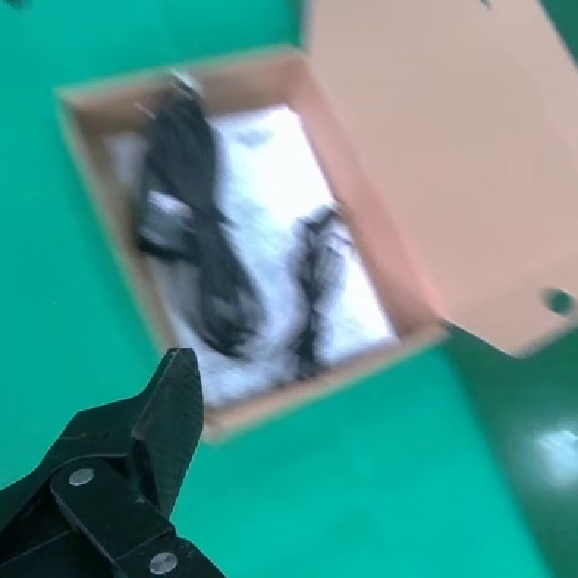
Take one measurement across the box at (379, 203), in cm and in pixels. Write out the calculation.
Physical span ≈ 26.5 cm
Edges: (305, 20), (435, 342)
Apparent span = √((435 − 305)² + (342 − 20)²) = 347 px
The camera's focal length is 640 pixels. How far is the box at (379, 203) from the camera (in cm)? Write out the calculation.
Distance = focal length × physical span / apparent span = 640 × 26.5 / 347 = 48.9 cm
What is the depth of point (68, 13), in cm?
49.0
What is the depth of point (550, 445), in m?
0.521
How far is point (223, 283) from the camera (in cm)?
44.3
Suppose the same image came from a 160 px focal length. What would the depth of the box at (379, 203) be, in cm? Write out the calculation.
Distance = focal length × physical span / apparent span = 160 × 26.5 / 347 = 12.2 cm
